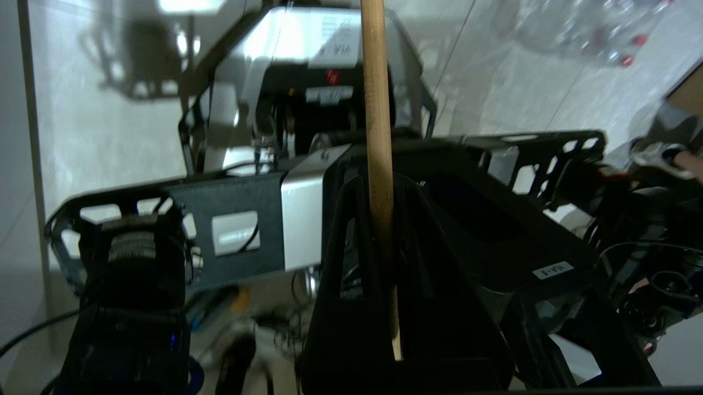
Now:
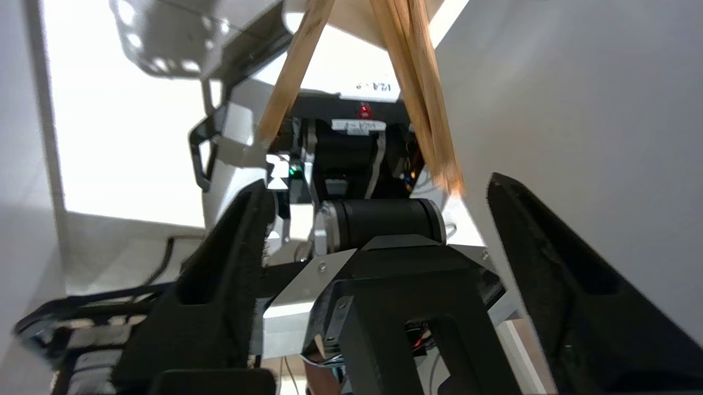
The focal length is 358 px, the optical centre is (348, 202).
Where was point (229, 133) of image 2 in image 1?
[215, 116]
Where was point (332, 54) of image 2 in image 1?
[296, 23]
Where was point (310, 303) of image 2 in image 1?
[319, 176]
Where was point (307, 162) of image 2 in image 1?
[290, 144]
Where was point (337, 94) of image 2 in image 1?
[305, 63]
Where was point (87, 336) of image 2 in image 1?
[116, 222]
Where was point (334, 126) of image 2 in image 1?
[308, 97]
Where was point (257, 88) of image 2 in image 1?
[237, 62]
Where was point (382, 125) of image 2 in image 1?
[350, 90]
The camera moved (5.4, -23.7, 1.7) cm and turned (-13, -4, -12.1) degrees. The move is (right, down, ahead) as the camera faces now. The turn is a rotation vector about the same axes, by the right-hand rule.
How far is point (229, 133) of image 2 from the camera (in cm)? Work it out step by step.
In image 1: (215, 116)
Lens distortion: small
Without the rotation = (215, 116) rotated by (13, 4, 12.1) degrees = (263, 1)
Parallax in y = 1 - 133 = -132 px
Pixels from centre = 1 - 202 = -201 px
Depth = (focal length × move down - pixels from centre × move ahead) / parallax = (358 × (-23.7) - (-201) × 1.7) / (-132) = (-8484.6 - (-341.7)) / (-132) = -8142.9 / (-132) = 61.7 cm
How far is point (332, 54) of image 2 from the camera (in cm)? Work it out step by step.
In image 1: (296, 23)
Lens distortion: small
Without the rotation = (296, 23) rotated by (13, 4, 12.1) degrees = (369, -98)
Parallax in y = -98 - 54 = -152 px
Pixels from centre = -98 - 202 = -300 px
Depth = (focal length × move down - pixels from centre × move ahead) / parallax = (358 × (-23.7) - (-300) × 1.7) / (-152) = (-8484.6 - (-510)) / (-152) = -7974.6 / (-152) = 52.5 cm
